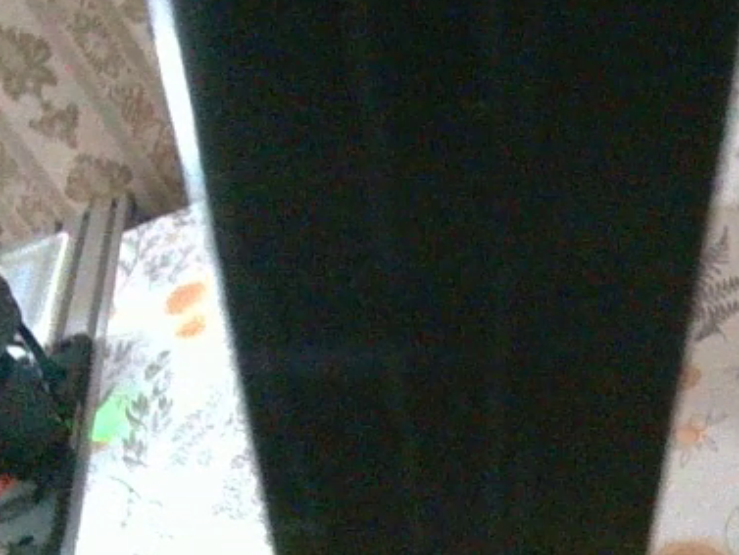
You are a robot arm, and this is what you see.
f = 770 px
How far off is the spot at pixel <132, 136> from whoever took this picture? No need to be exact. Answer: 30 in.
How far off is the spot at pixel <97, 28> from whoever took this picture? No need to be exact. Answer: 28 in.
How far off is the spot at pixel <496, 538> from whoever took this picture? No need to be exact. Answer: 2 in.
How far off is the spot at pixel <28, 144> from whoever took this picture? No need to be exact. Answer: 30 in.
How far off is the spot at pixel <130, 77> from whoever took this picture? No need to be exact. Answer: 29 in.
